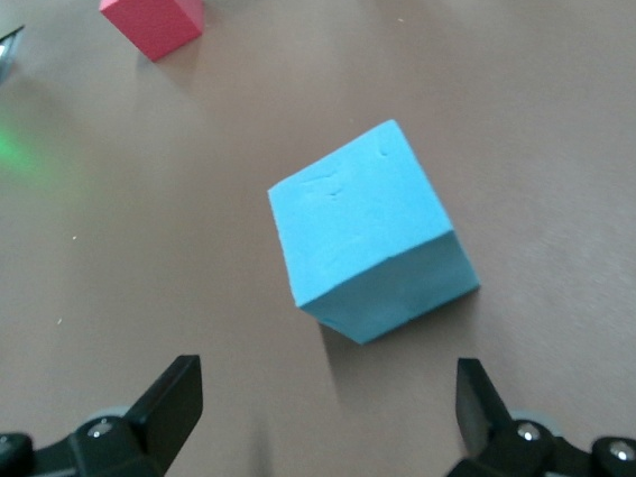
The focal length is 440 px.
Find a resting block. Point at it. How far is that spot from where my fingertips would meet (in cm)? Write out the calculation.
Where the fingertips would meet: at (333, 367), depth ≈ 16.4 cm
Resting block: at (375, 257), depth ≈ 15.6 cm
Forward = object depth - fingertip depth = 15.6 - 16.4 = -0.8 cm
Right of the fingertips ≈ 1.6 cm
Down from the fingertips ≈ -4.3 cm
Distance = sqrt(forward^2 + right^2 + down^2) = sqrt((-0.8)^2 + 1.6^2 + (-4.3)^2) = 4.7 cm
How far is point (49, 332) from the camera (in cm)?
28.6
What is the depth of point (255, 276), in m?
0.246
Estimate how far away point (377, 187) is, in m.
0.170
